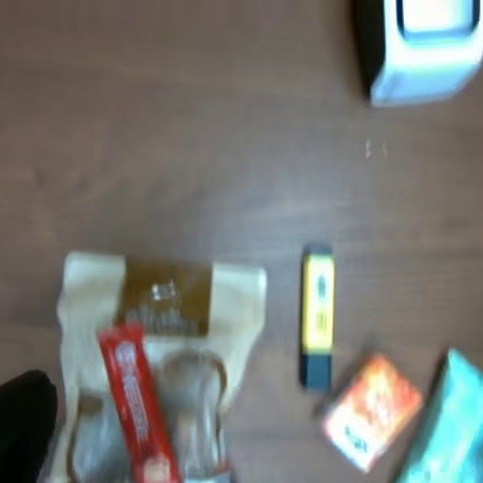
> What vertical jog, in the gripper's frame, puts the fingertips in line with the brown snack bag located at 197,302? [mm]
121 mm down
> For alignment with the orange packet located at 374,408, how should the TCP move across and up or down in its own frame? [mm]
75 mm right; 201 mm down
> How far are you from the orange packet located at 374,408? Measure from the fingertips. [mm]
282 mm
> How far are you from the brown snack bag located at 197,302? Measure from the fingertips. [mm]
256 mm
